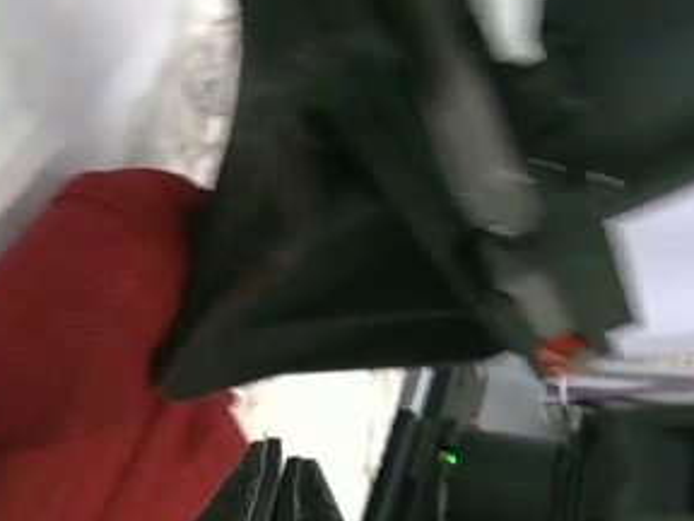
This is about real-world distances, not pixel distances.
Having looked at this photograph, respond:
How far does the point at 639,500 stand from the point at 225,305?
0.916 feet

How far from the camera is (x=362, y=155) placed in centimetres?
12.3

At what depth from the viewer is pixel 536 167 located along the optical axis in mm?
107

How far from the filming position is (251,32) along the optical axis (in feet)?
0.392

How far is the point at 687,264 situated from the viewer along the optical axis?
2.447ft

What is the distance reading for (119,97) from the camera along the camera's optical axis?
212 mm

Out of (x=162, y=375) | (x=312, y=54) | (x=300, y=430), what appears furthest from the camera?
(x=300, y=430)

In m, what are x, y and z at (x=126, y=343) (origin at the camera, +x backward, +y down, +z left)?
(-0.179, 0.016, 0.042)

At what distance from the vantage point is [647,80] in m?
0.132

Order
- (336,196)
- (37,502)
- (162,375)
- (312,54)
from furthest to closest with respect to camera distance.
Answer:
1. (162,375)
2. (37,502)
3. (336,196)
4. (312,54)

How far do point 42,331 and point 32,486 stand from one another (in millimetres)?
28

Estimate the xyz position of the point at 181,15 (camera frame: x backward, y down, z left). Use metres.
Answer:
(-0.236, -0.059, 0.040)

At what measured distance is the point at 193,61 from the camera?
0.242 meters

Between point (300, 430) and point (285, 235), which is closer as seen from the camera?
point (285, 235)

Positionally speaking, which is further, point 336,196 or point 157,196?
point 157,196

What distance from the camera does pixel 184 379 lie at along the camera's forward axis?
0.657 ft

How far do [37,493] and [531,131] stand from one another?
0.111 m

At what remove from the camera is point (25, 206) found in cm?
18.3

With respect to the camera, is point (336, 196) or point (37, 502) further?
point (37, 502)

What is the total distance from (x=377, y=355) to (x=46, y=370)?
69mm

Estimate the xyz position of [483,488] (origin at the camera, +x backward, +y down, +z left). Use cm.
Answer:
(-43.7, 10.7, -6.4)

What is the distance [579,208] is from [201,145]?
139 millimetres

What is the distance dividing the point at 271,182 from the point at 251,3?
38 mm
